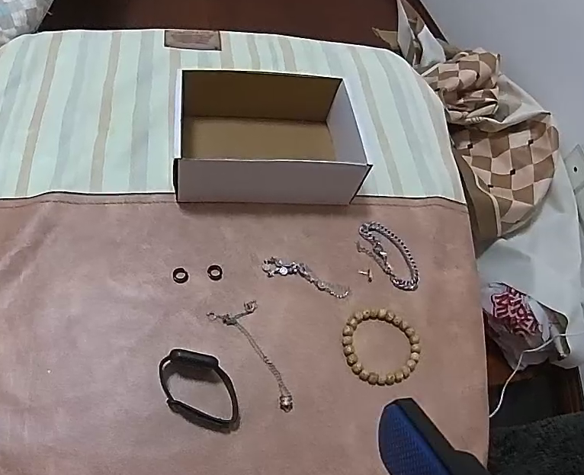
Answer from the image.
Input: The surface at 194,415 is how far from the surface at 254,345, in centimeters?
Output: 8.0
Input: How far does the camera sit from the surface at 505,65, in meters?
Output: 1.111
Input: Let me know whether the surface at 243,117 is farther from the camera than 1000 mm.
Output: No
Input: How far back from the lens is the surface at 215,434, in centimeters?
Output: 35.4
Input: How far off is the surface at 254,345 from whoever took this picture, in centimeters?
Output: 39.8
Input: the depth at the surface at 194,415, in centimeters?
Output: 35.5
